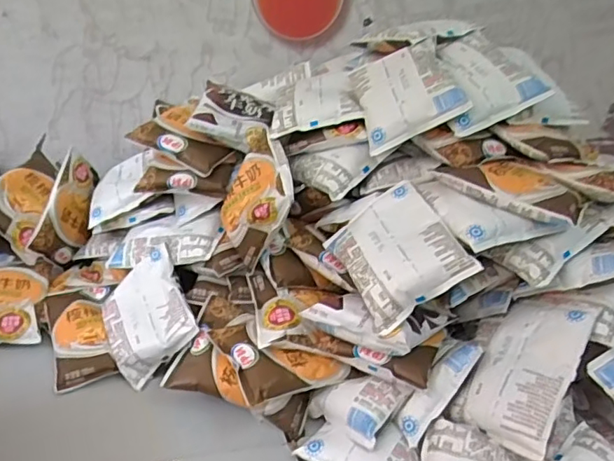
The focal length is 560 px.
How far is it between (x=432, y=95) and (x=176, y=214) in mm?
290

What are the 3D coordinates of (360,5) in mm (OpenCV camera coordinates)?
(71, -298, 739)

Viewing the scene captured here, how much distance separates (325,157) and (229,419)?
261mm

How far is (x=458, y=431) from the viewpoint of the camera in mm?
426

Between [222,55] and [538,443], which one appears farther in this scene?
[222,55]

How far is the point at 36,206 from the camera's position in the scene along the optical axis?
2.076ft

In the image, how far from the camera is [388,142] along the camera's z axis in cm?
51.4

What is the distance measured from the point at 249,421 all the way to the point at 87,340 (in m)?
0.17

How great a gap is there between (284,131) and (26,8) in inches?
13.56

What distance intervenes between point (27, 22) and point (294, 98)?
0.33 metres

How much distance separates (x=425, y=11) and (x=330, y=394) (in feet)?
1.77

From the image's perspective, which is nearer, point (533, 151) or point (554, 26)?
point (533, 151)

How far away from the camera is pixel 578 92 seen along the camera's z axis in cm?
88.9

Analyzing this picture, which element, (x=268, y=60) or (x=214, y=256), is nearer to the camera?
(x=214, y=256)

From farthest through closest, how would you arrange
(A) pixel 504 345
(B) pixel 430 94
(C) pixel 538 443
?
(B) pixel 430 94
(A) pixel 504 345
(C) pixel 538 443

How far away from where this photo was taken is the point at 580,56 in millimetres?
870

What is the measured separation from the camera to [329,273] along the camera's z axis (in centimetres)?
51.7

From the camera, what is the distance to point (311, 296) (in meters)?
0.52

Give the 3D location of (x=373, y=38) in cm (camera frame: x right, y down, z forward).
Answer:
(7.5, -21.5, 62.6)

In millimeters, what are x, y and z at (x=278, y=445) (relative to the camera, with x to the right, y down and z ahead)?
(-23, 176, 456)

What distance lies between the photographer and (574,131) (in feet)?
1.84

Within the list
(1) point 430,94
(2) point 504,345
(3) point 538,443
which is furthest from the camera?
(1) point 430,94

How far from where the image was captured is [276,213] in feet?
1.61
